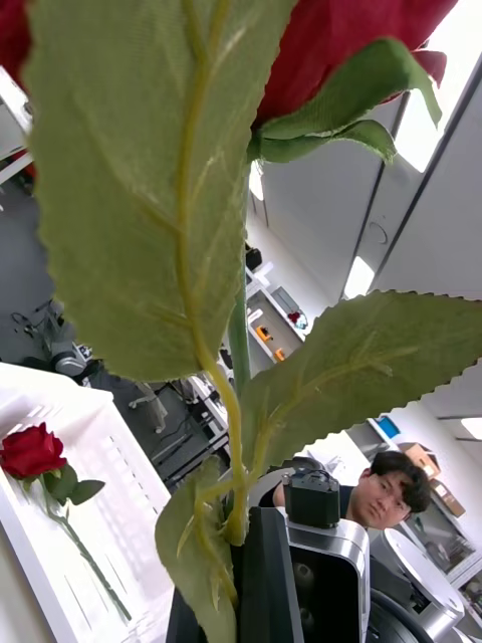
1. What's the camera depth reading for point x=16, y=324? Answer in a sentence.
I'd estimate 227 cm.
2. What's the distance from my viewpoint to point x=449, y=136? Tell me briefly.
Roughly 225 cm.
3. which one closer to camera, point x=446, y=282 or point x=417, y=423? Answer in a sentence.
That would be point x=446, y=282.
